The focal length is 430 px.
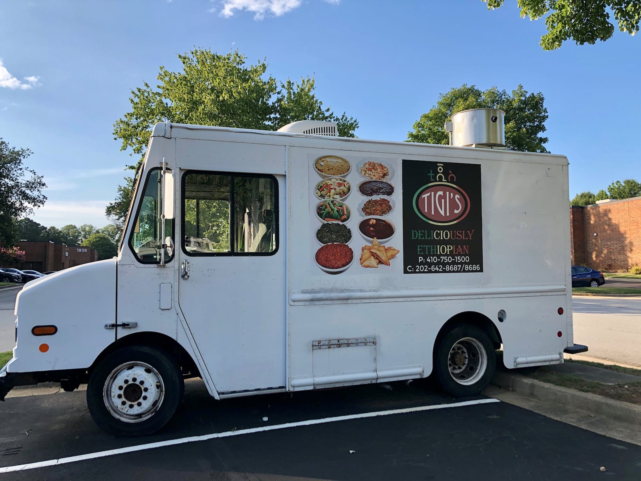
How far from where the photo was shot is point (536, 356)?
18.7ft

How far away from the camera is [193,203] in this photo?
462 cm

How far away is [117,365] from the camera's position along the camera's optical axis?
13.8ft

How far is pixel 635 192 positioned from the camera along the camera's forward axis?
6203cm

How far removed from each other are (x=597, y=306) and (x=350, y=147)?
16258 mm

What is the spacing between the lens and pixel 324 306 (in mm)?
4812

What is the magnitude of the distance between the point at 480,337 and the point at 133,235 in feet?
14.2

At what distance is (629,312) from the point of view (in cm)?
1442

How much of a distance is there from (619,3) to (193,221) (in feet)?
19.9

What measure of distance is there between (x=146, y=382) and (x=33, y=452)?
1130mm

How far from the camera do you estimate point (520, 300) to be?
5629 mm

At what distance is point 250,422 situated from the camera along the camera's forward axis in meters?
4.70

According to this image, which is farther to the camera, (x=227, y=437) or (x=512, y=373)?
(x=512, y=373)

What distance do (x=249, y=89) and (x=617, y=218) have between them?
32.4m

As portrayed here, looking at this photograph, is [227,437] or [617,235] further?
[617,235]

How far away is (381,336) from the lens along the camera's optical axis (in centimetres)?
501

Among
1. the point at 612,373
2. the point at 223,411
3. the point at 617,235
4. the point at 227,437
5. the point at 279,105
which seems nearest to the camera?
the point at 227,437

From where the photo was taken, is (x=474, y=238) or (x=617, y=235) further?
(x=617, y=235)

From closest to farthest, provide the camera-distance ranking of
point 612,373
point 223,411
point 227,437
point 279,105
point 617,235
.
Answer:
point 227,437
point 223,411
point 612,373
point 279,105
point 617,235

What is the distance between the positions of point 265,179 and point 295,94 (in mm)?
17819

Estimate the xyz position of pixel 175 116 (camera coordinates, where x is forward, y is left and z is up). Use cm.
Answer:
(2019, 689, 589)

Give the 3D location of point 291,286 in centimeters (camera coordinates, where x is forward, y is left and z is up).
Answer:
(472, 33, -51)

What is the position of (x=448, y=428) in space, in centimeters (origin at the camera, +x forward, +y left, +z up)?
(451, -135, -199)
